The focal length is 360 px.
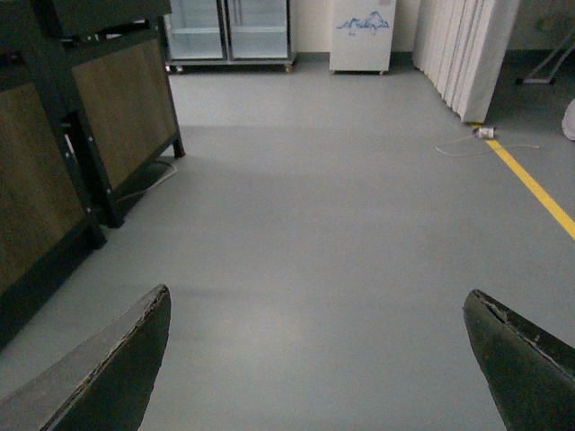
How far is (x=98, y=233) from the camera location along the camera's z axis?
1195mm

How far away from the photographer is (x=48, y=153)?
101.1 centimetres

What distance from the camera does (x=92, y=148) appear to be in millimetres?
1151

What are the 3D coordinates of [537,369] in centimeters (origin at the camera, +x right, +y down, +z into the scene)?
(5.2, 3.1, 7.4)

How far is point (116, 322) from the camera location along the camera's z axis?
80 mm

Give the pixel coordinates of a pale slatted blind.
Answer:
[462, 54]

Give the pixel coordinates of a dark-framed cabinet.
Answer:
(116, 99)

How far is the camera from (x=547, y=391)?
7.2 cm

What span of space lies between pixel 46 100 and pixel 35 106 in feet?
0.113

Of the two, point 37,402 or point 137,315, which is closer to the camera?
point 37,402

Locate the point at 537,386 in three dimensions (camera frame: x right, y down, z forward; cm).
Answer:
(5.2, 3.5, 7.4)

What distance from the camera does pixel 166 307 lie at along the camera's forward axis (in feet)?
0.312

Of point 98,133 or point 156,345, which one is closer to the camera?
point 156,345

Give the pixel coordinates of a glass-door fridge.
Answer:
[229,30]

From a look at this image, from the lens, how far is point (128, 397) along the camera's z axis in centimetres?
7.8

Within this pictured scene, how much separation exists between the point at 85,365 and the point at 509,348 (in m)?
0.090

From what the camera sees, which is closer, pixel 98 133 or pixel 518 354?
pixel 518 354

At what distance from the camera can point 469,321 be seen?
98 millimetres

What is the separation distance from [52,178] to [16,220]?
0.169 m
